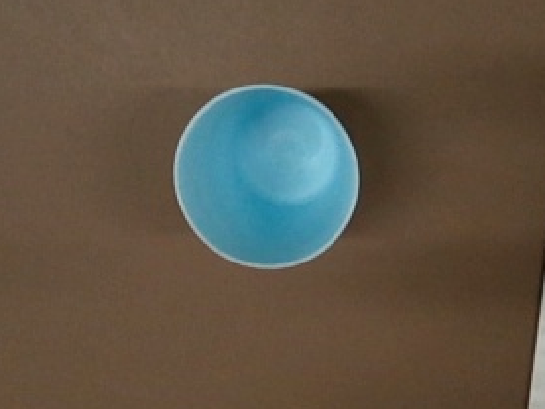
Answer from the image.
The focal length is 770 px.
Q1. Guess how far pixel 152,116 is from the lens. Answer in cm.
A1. Around 39.8 centimetres

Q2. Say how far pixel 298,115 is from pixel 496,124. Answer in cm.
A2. Around 10.0 centimetres

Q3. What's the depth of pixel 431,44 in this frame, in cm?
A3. Around 37.2 centimetres

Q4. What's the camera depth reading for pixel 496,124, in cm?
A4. Around 37.5 centimetres

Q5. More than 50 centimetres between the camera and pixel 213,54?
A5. No

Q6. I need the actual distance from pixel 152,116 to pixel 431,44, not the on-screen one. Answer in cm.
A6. Around 14.6 centimetres

